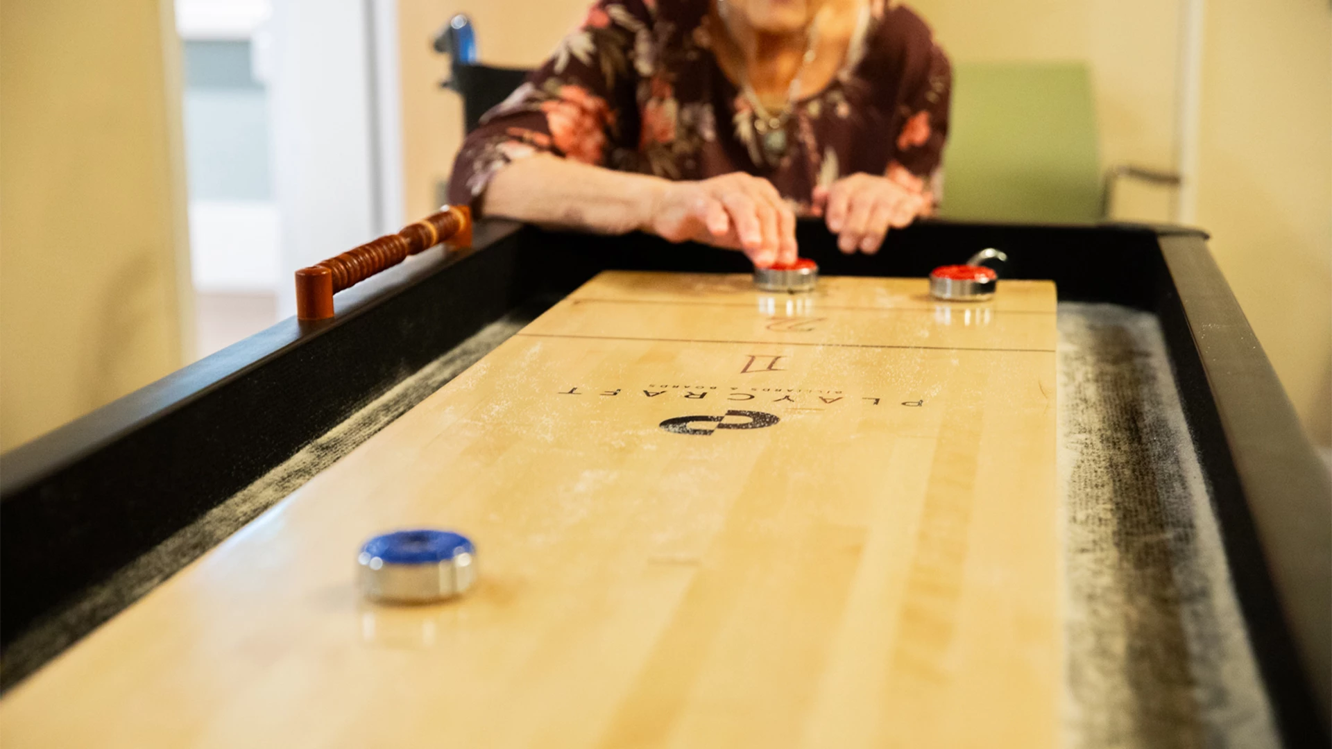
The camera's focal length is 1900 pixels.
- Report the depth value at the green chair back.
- 8.6 feet
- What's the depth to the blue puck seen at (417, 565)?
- 3.2 feet
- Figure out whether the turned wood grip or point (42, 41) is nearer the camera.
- The turned wood grip
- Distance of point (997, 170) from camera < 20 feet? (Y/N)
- Y
